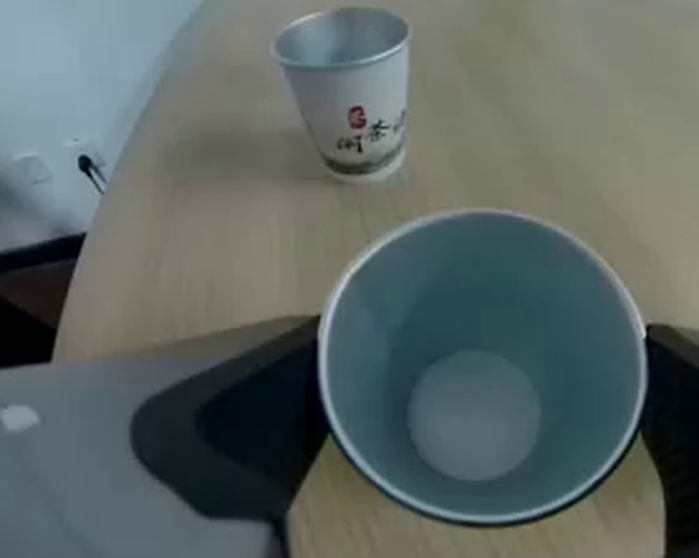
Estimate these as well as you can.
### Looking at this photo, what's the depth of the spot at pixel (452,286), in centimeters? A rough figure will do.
Approx. 10 centimeters.

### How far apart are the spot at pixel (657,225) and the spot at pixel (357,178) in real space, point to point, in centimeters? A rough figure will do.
Approx. 19 centimeters.

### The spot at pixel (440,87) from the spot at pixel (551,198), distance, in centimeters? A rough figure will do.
Approx. 14 centimeters.

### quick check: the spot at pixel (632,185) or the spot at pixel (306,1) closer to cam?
The spot at pixel (632,185).

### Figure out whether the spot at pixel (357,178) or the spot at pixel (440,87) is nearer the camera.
The spot at pixel (357,178).

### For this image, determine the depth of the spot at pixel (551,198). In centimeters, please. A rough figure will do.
Approx. 20 centimeters.

